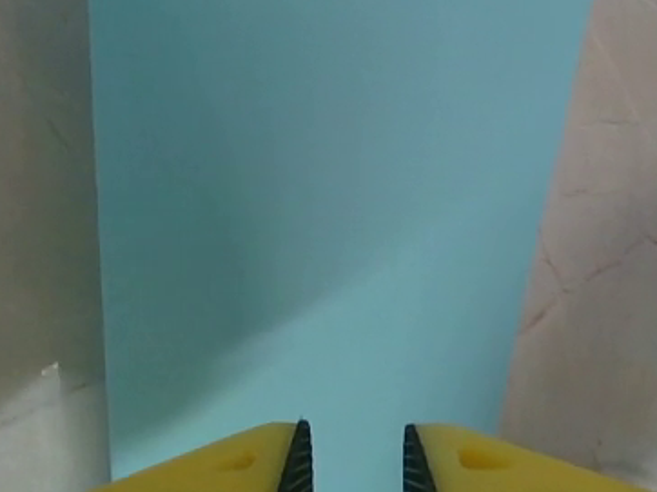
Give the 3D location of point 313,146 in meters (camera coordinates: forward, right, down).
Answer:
(0.109, -0.002, -0.015)

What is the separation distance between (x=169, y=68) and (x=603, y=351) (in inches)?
6.09

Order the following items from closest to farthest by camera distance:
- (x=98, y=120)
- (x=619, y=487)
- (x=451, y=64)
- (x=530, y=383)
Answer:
(x=619, y=487), (x=98, y=120), (x=451, y=64), (x=530, y=383)

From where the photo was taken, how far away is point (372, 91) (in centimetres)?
11.1

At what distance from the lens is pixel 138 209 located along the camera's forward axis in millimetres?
99

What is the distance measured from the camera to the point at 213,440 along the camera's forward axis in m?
0.124

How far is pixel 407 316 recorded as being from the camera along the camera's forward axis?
0.138 metres

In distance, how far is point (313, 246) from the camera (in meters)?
0.118

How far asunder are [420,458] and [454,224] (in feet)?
0.195

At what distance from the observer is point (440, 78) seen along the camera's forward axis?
117 millimetres

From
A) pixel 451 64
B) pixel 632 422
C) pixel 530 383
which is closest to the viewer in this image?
pixel 451 64

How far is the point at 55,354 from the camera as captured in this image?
0.102 metres

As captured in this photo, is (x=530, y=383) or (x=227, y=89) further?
(x=530, y=383)

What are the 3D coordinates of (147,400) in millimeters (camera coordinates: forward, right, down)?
(113, -28, 24)

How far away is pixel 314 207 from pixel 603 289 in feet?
0.353

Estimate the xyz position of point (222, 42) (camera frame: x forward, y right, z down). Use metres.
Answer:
(0.095, -0.014, -0.028)

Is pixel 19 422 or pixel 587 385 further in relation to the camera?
pixel 587 385

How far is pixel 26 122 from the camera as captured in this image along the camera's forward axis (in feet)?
0.291

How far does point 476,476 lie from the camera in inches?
2.92

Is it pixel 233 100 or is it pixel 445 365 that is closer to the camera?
pixel 233 100

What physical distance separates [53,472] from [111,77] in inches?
2.33

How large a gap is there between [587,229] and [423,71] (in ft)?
0.265
